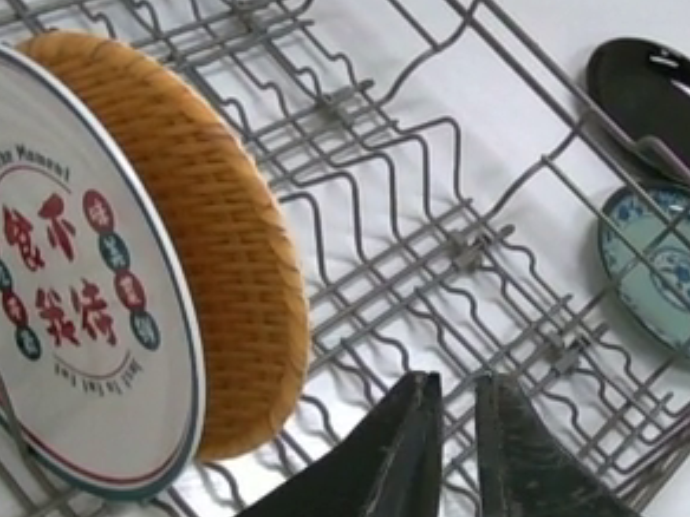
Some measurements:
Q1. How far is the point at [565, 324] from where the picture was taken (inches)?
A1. about 21.1 inches

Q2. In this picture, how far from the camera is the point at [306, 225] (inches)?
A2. about 20.6 inches

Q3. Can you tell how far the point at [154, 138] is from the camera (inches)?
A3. about 12.5 inches

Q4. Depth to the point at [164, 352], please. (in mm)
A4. about 320 millimetres

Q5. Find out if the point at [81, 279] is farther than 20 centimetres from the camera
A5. yes

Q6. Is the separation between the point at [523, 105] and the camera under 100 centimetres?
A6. yes

